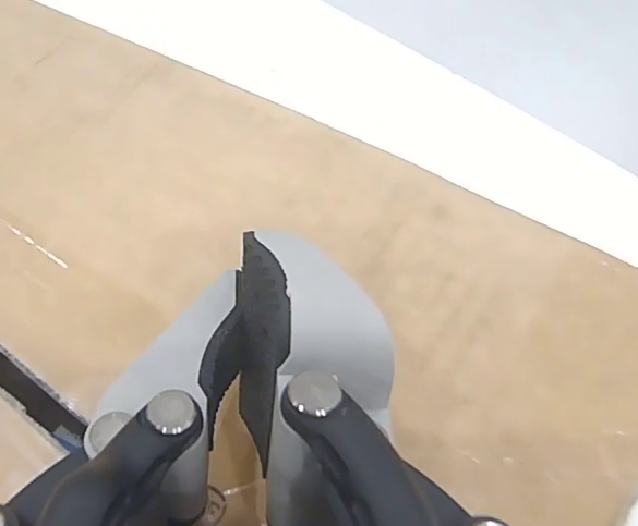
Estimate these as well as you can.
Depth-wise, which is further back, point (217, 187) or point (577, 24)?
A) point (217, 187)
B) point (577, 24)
B)
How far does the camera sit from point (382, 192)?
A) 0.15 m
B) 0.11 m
A)
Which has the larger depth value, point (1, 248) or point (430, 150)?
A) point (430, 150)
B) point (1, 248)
A)
